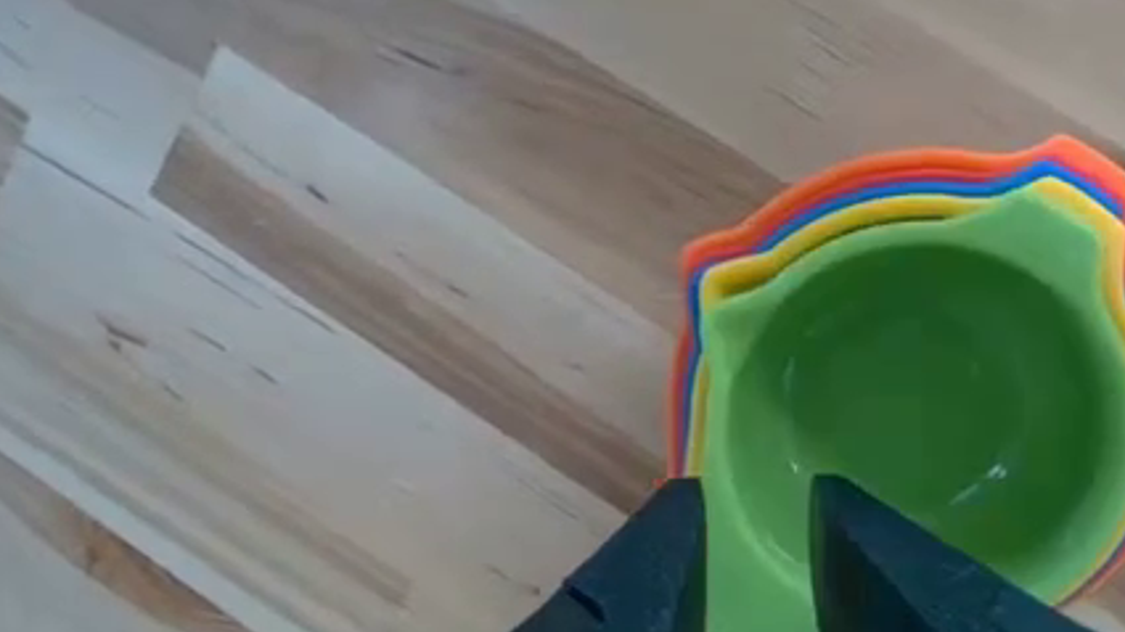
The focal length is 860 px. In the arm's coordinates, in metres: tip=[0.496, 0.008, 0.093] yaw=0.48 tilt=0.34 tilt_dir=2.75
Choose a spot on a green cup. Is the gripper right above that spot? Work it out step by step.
Green cup: at (922, 374)
Going straight down, the gripper lands at: (799, 443)
Error right in the image ≈ 0.021 m
Error up in the image ≈ 0.013 m
Image right, in the arm's axes = (cos(yaw), sin(yaw)) = (cos(0.48), sin(0.48)) = (0.887, 0.462)
Image up, in the arm's axes = (-sin(yaw), cos(yaw)) = (-0.462, 0.887)
Move = error right × image right + error up × image up = 0.021 × (0.887, 0.462) + 0.013 × (-0.462, 0.887) = (0.013, 0.021) m
Target = tip + move = (0.496, 0.008) + (0.013, 0.021) = (0.509, 0.029) m
Length of the move = √(0.013² + 0.021²) = 0.025 m
Lined up (within 0.02 m)? 0.025 ≥ 0.02, so no
